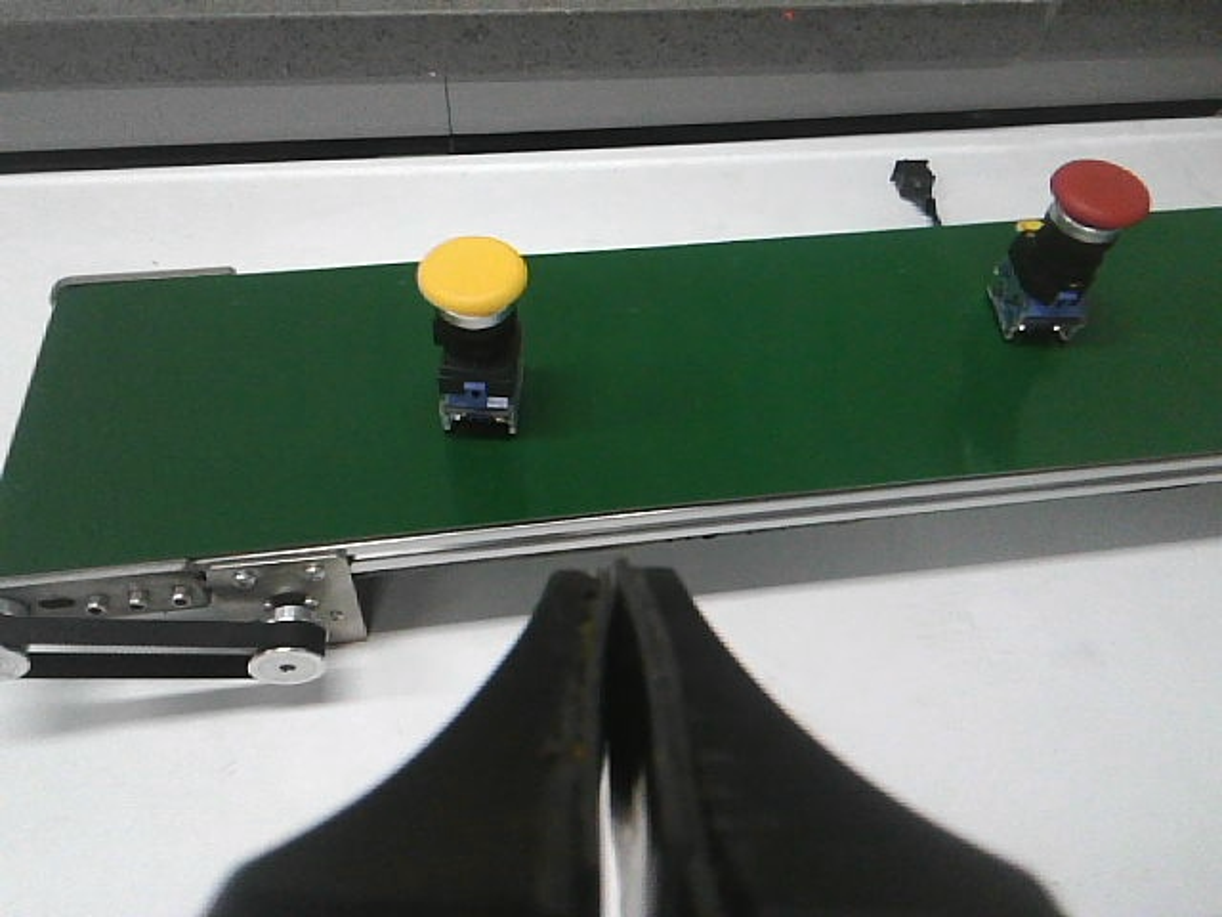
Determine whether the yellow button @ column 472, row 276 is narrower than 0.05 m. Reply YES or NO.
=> YES
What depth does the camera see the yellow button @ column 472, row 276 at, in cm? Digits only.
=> 31.9
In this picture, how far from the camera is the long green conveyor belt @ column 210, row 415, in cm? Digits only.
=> 37.5
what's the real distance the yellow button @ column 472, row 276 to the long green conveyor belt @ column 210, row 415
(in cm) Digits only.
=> 13.4
